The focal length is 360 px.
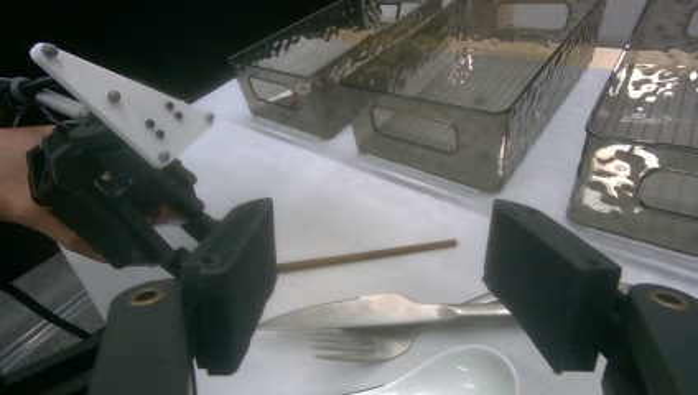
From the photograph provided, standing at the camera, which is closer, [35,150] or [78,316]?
[35,150]

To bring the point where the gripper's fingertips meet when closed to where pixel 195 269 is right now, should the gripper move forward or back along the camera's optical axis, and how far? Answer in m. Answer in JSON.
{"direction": "back", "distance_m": 0.045}

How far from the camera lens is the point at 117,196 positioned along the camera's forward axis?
0.709 feet

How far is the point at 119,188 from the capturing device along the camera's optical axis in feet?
0.718

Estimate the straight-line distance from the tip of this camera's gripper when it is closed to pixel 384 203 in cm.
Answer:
19.9

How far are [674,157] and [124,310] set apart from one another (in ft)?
0.814

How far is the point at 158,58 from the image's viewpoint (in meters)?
1.009

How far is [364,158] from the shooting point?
361 mm

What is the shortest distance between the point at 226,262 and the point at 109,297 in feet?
0.975

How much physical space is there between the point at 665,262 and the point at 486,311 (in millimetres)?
118

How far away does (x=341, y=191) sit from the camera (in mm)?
333

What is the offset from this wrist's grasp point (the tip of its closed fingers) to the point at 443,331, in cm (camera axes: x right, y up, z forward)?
(4.9, -7.5, 10.6)

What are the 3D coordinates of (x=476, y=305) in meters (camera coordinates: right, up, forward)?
(0.077, -0.065, 0.216)

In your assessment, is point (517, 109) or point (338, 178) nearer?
point (517, 109)

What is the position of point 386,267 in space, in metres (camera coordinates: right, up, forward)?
(0.027, -0.051, 0.262)

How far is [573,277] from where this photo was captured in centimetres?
7.1

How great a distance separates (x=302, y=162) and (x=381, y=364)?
0.229 metres

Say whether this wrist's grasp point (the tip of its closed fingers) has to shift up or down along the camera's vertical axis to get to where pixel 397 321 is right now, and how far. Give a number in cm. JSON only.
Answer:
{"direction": "down", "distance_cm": 6.8}

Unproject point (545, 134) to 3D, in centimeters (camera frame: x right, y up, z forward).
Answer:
(18.3, 5.9, 33.0)

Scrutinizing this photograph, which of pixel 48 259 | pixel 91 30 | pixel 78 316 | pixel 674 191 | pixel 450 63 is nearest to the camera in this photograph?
pixel 674 191

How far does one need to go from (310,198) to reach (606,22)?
0.423m

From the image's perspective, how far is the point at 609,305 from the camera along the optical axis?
70 mm

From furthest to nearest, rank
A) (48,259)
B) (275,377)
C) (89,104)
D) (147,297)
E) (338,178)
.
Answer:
(48,259) > (338,178) > (275,377) > (89,104) > (147,297)

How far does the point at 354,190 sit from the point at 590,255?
0.863 ft

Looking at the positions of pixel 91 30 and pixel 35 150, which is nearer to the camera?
pixel 35 150

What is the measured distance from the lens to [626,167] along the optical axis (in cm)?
20.5

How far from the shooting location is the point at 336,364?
21.8 cm
